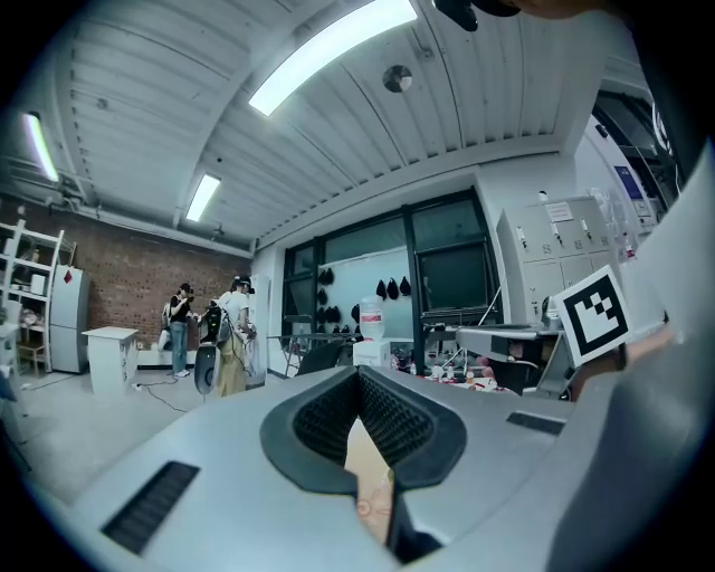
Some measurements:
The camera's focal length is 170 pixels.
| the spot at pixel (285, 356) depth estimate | 3.5 metres |
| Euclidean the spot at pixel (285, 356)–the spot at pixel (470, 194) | 4.8 metres |
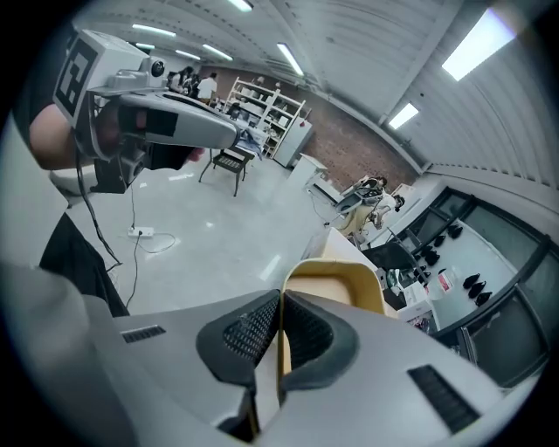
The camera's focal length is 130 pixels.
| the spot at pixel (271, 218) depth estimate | 2.4 metres |
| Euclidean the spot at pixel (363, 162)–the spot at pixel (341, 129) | 1.6 metres |
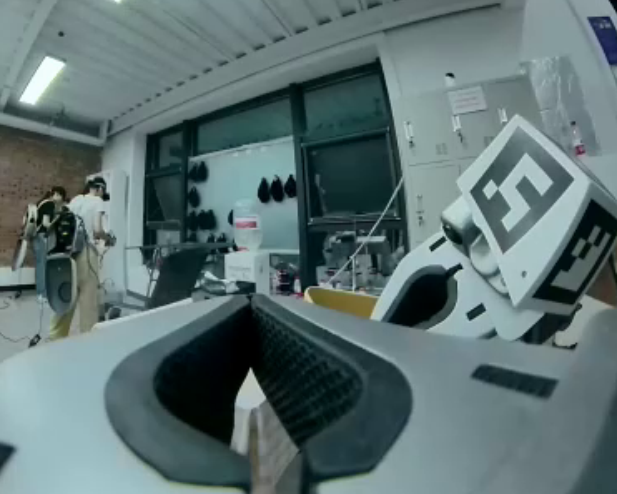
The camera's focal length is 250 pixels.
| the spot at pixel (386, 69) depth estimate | 2.3 metres |
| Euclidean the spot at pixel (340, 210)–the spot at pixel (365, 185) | 0.4 metres |
